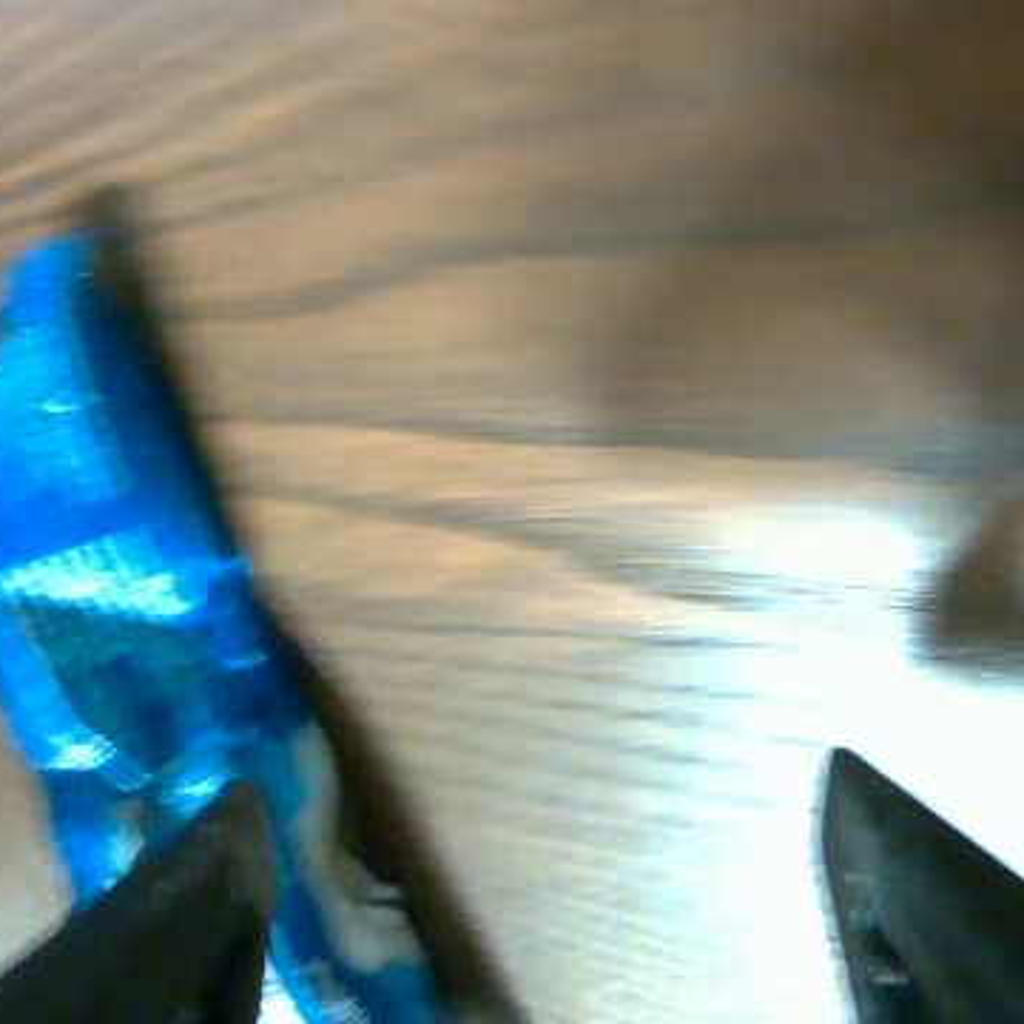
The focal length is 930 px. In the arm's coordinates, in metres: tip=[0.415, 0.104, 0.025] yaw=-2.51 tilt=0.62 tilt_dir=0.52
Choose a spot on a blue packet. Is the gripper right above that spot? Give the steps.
Blue packet: at (157, 709)
Going straight down, the gripper lands at: (683, 686)
Error right in the picture ≈ -0.090 m
Error up in the picture ≈ -0.026 m
Picture right, in the arm's axes = (cos(yaw), sin(yaw)) = (cos(-2.51), sin(-2.51)) = (-0.807, -0.590)
Picture up, in the arm's axes = (-sin(yaw), cos(yaw)) = (0.590, -0.807)
Move = error right × picture right + error up × picture up = -0.090 × (-0.807, -0.590) + (-0.026) × (0.590, -0.807) = (0.057, 0.074) m
New position = tip + move = (0.415, 0.104) + (0.057, 0.074) = (0.472, 0.178) m
Distance to move = √(0.057² + 0.074²) = 0.093 m
Lined up (within 0.02 m)? 0.093 ≥ 0.02, so no
